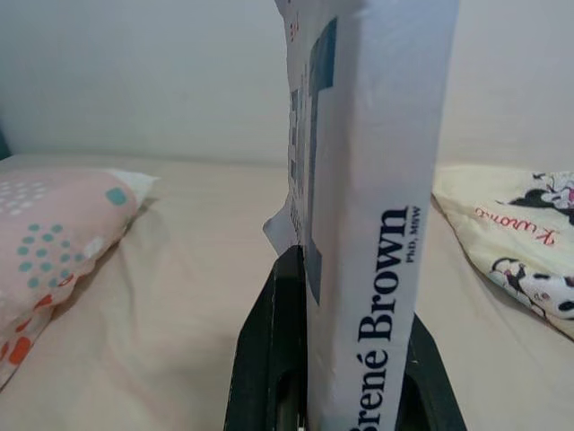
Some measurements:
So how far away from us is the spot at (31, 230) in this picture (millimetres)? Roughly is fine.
About 522 mm.
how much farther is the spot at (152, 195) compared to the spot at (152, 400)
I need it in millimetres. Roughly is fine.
About 386 mm.
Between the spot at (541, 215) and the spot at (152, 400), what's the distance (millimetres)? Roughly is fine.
About 773 mm.
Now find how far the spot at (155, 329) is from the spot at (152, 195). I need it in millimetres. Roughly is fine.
About 384 mm.
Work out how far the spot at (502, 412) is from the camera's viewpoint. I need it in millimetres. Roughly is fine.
About 452 mm.
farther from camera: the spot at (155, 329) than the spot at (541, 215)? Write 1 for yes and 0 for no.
0
